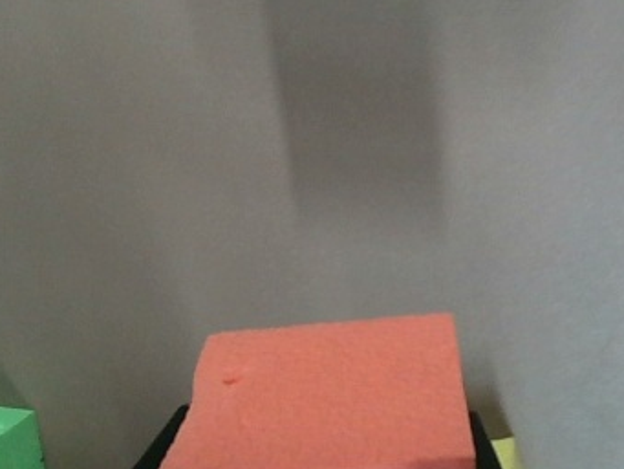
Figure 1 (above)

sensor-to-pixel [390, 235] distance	30 centimeters
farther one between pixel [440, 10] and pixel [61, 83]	pixel [61, 83]
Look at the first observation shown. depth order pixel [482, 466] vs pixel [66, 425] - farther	pixel [66, 425]
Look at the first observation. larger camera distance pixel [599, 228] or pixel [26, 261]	pixel [26, 261]
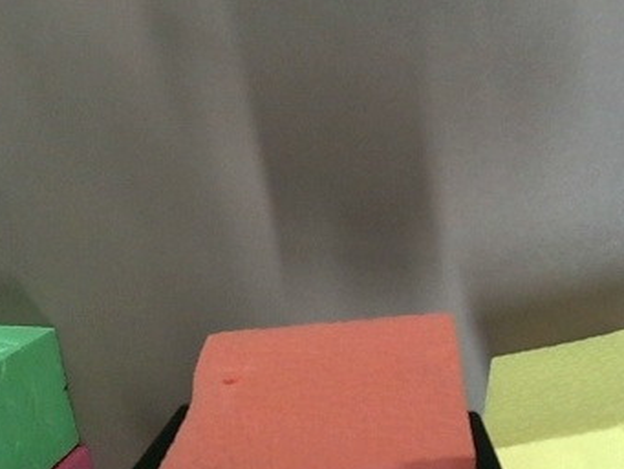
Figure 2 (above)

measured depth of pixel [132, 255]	30 centimeters
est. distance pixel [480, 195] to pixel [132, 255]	14 centimeters
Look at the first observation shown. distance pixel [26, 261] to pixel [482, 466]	29 centimeters
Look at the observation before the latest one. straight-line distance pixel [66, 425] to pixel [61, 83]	18 centimeters
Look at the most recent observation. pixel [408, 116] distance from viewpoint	25 centimeters
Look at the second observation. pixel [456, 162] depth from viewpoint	25 centimeters
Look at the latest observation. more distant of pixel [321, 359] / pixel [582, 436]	pixel [582, 436]
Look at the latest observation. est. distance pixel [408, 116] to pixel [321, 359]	11 centimeters
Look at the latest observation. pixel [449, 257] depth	26 centimeters
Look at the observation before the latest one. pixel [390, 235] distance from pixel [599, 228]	8 centimeters
